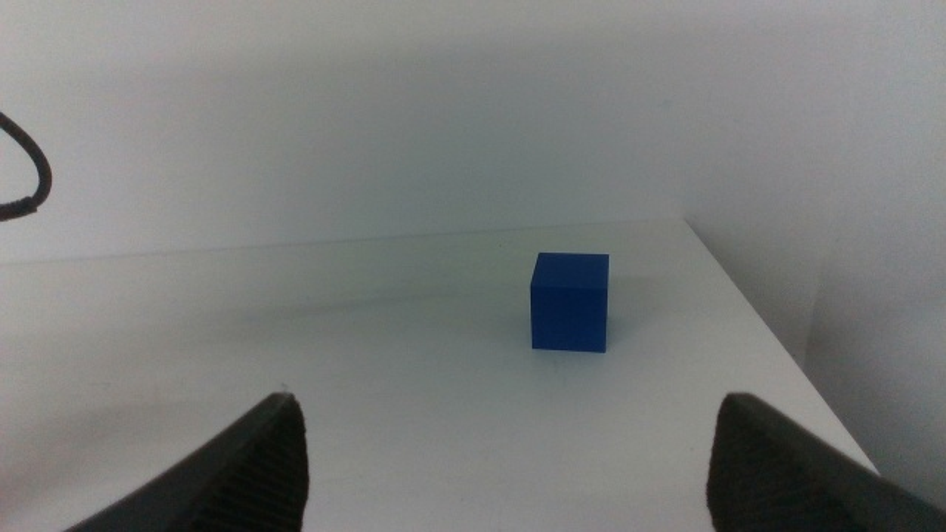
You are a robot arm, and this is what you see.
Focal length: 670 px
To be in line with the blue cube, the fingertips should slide 6 cm to the right.
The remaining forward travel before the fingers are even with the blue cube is 32 cm.
